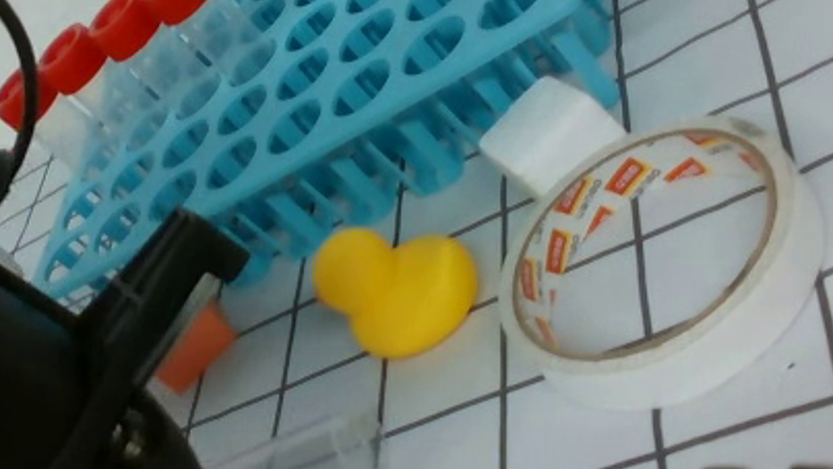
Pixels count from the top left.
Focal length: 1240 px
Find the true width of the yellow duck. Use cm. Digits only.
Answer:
3.7
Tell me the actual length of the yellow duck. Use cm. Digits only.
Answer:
5.4
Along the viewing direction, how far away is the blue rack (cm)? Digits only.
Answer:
44.1
